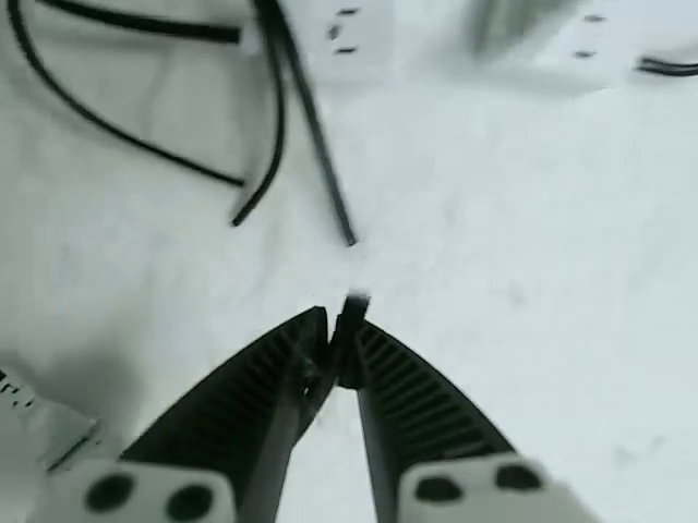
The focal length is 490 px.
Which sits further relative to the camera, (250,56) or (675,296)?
(675,296)

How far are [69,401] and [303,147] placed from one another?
0.477 feet

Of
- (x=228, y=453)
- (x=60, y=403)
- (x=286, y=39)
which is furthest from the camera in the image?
(x=60, y=403)

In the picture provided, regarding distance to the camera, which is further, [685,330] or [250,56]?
[685,330]

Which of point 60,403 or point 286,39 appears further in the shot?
point 60,403

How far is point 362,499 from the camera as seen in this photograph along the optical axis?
0.744 ft

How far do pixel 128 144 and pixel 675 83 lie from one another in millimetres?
220

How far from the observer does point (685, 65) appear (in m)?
0.194

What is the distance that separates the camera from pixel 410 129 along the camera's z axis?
0.198 metres

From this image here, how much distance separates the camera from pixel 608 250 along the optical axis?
212mm

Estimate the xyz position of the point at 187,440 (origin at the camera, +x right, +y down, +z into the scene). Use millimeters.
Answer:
(-27, 32, 86)

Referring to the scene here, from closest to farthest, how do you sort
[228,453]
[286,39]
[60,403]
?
1. [228,453]
2. [286,39]
3. [60,403]

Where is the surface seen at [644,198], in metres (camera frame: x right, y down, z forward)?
(0.126, -0.023, 0.209)

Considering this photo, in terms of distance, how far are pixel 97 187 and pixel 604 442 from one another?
0.808ft

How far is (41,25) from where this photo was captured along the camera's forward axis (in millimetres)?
183

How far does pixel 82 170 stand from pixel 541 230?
18.6 cm

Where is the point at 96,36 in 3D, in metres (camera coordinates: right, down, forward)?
(-0.091, -0.081, 0.184)

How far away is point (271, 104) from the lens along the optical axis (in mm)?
193

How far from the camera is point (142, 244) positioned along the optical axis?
0.200m

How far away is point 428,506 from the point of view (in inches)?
2.83

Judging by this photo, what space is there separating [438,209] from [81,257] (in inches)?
5.75

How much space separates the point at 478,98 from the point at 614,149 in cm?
6.1

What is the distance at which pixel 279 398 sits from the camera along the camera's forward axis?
0.100 m
